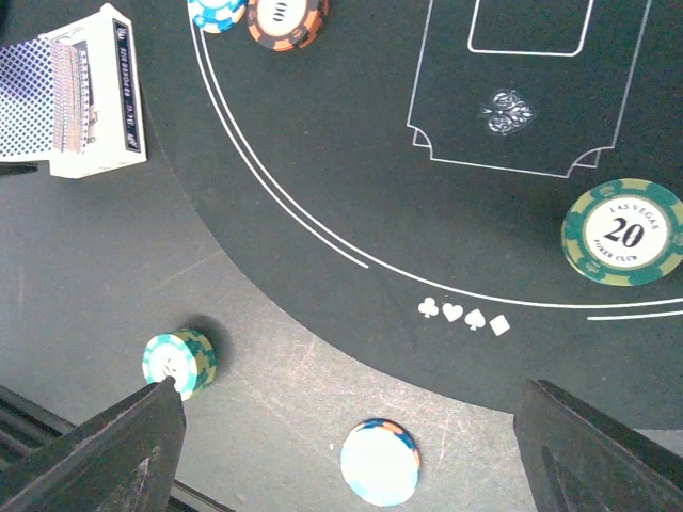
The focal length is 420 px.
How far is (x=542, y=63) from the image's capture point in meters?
0.176

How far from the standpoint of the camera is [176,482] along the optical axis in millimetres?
267

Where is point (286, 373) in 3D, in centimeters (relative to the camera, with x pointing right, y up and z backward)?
(-2.8, -6.5, -23.2)

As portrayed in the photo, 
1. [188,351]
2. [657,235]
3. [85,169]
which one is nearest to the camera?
[657,235]

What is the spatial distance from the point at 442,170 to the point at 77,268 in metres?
0.255

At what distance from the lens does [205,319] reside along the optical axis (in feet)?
0.823

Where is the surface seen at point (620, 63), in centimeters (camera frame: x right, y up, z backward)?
(11.4, 7.8, -16.6)

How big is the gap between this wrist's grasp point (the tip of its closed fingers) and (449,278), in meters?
0.113

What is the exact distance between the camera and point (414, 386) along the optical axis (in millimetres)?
205

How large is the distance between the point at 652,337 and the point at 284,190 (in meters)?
0.180

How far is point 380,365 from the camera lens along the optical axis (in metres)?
0.209

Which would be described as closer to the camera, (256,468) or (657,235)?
(657,235)

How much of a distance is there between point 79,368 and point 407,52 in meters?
0.297

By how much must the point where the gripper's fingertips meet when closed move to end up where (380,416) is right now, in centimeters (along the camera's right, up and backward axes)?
(1.9, -4.8, -11.7)

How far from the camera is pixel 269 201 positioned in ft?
0.749

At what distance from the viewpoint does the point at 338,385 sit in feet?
0.723

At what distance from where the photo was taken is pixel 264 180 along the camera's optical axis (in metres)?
0.229

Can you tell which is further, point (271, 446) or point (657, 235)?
point (271, 446)

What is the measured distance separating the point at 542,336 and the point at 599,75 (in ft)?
0.365

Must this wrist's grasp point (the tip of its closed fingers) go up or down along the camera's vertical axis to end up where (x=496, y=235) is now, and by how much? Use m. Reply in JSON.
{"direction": "up", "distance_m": 0.043}

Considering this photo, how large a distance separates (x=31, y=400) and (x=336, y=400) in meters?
0.256

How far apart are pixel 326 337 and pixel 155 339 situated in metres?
0.101

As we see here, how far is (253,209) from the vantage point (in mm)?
232

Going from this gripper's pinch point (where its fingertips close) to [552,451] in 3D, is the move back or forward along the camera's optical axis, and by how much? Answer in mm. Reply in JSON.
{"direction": "back", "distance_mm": 17}

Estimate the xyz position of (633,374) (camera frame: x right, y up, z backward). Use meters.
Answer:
(0.121, -0.048, -0.169)

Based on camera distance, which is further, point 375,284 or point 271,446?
point 271,446

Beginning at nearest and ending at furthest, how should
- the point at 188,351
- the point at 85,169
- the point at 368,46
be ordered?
the point at 368,46
the point at 188,351
the point at 85,169
